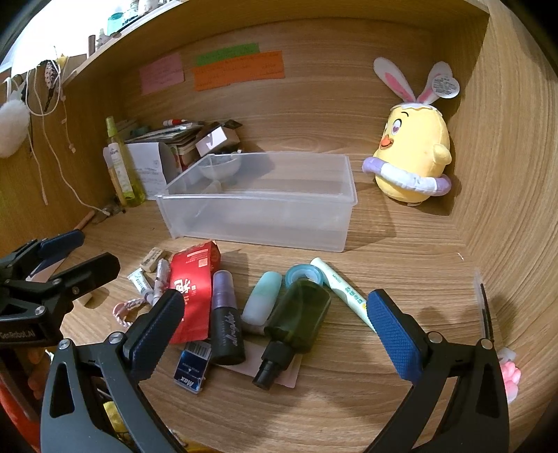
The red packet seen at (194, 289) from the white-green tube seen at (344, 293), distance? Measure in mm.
146
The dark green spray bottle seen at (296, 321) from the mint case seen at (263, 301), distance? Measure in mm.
42
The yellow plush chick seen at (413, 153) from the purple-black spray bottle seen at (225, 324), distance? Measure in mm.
318
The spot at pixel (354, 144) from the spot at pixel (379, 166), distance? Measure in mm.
152
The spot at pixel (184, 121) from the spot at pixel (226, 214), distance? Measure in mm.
337
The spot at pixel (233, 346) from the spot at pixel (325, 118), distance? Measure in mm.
426
